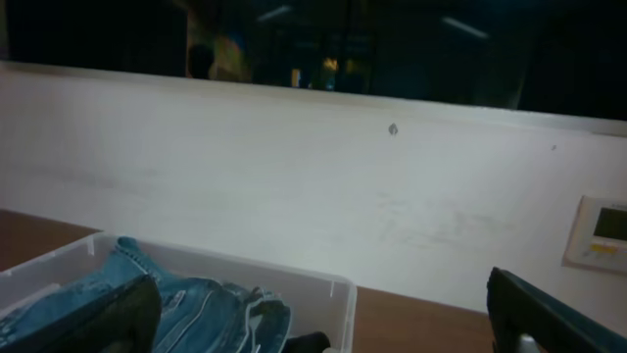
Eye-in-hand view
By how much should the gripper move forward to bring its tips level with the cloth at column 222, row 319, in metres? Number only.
0.191

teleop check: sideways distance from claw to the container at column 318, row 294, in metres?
right 0.009

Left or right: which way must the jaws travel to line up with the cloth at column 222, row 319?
left

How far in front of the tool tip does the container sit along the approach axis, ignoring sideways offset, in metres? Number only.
0.252

